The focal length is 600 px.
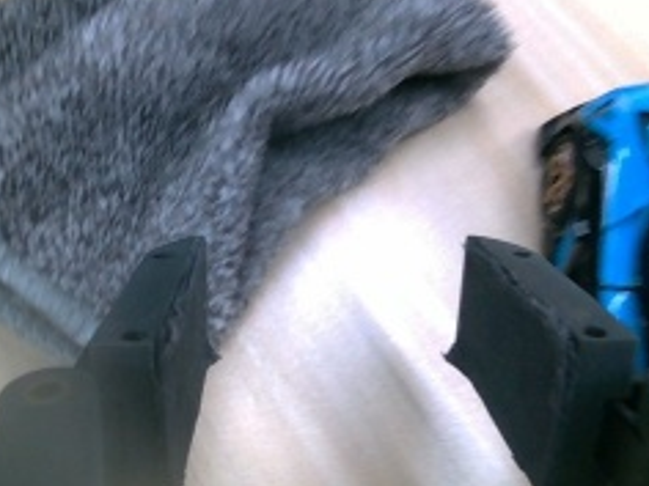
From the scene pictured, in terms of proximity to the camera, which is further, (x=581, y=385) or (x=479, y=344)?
(x=479, y=344)

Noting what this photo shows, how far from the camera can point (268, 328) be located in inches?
5.54

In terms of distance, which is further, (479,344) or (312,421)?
(312,421)

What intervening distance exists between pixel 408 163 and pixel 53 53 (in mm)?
91

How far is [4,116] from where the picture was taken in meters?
0.125

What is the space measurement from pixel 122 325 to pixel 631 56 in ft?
0.552

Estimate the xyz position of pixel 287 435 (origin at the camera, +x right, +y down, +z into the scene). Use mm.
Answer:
(-8, 43, 131)

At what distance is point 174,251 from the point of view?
0.287 ft

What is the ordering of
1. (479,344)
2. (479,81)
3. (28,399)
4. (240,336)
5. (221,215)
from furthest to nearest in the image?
1. (479,81)
2. (240,336)
3. (221,215)
4. (479,344)
5. (28,399)

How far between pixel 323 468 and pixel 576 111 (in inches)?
4.10

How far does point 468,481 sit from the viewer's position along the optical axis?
13.0 cm

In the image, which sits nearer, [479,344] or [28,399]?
[28,399]

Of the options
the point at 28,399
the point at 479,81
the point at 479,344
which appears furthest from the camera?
the point at 479,81

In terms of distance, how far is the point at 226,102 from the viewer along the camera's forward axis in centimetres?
13.7

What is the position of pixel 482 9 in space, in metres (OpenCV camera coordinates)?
(0.037, -0.055, 0.145)

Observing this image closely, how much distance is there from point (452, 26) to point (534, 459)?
9.9 cm

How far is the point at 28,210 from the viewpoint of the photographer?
12.6 cm

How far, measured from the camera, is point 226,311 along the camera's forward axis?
0.129m

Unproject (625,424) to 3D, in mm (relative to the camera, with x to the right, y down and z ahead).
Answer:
(34, 21, 70)

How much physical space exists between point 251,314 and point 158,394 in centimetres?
7.4

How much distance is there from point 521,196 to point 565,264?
0.028m

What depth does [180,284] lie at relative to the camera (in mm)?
80

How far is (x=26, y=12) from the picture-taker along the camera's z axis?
0.456 feet
